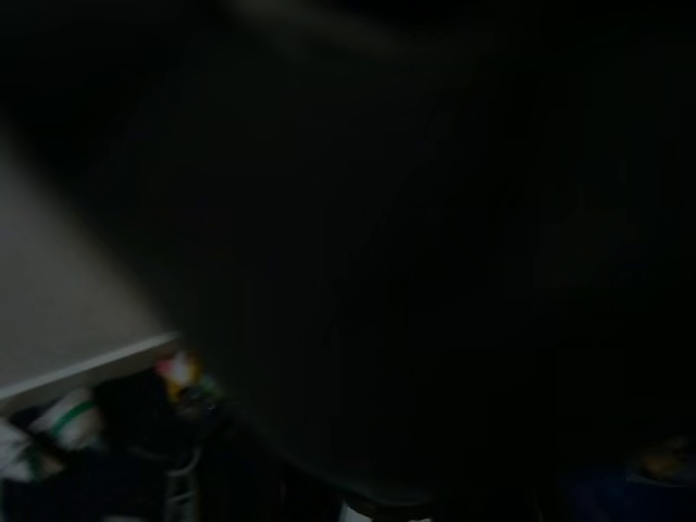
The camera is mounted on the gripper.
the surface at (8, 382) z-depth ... 74.6 cm
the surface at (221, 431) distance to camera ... 75.3 cm
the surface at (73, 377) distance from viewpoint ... 77.8 cm
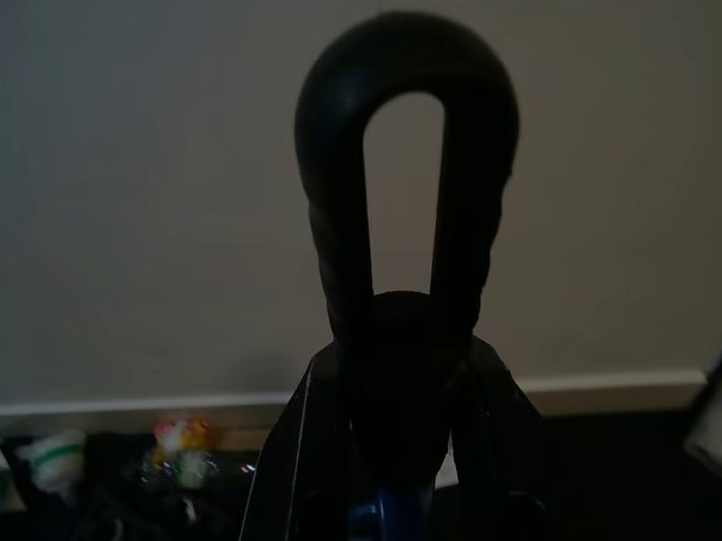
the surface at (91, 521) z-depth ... 77.3 cm
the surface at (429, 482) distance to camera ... 10.0 cm
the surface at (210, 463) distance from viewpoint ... 79.2 cm
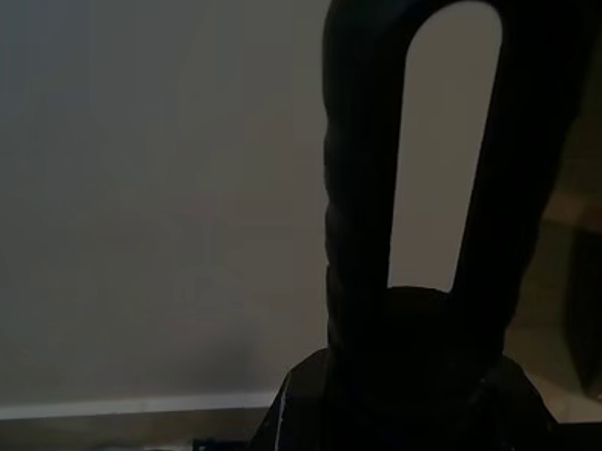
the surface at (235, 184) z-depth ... 53.3 cm
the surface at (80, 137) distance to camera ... 50.1 cm
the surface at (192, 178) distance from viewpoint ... 52.9 cm
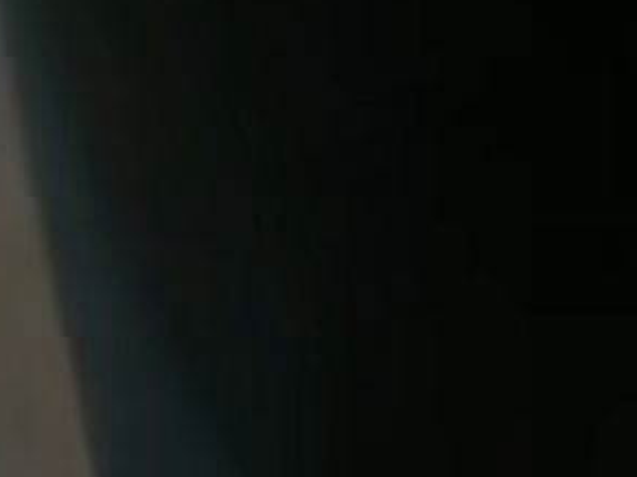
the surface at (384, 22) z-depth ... 4.6 cm
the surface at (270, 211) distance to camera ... 5.1 cm
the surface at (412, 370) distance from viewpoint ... 5.1 cm
